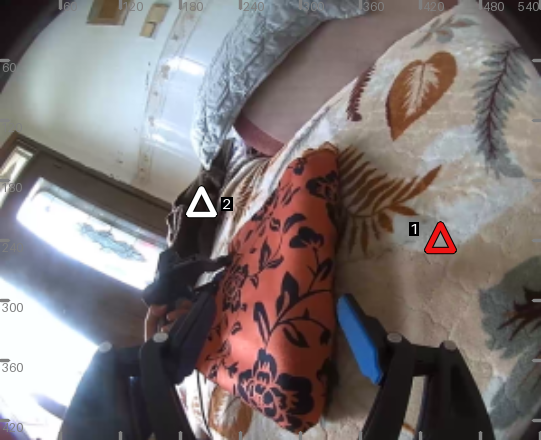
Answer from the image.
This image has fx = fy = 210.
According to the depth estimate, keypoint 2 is 0.725 m from the camera.
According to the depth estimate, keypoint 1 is 0.112 m from the camera.
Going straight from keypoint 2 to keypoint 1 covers 0.735 m.
